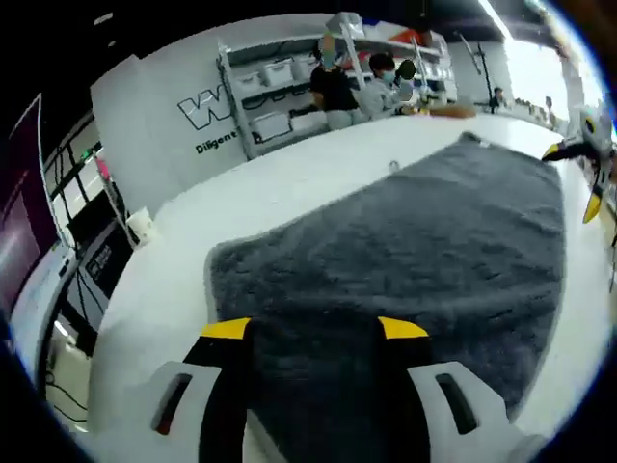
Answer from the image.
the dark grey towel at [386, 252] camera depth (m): 0.184
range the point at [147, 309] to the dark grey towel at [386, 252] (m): 0.313
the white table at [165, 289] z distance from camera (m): 0.231
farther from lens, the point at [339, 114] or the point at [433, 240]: point at [339, 114]
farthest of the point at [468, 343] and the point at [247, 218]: point at [247, 218]
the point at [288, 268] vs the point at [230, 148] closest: point at [288, 268]
